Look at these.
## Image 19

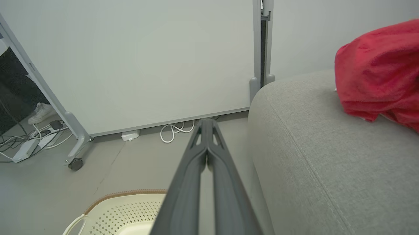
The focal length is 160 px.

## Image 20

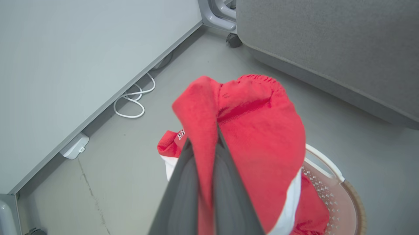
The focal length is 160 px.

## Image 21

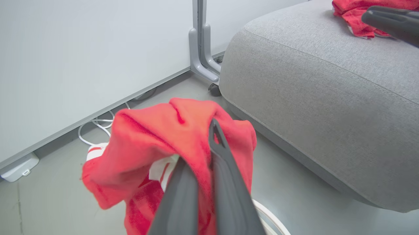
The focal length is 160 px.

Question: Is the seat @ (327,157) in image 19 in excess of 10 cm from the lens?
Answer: yep

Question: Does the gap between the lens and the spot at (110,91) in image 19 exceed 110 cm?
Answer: nope

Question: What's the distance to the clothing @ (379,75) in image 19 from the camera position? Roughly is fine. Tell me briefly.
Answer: Around 20 cm.

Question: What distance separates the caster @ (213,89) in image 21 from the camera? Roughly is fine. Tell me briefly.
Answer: Looks like 71 cm.

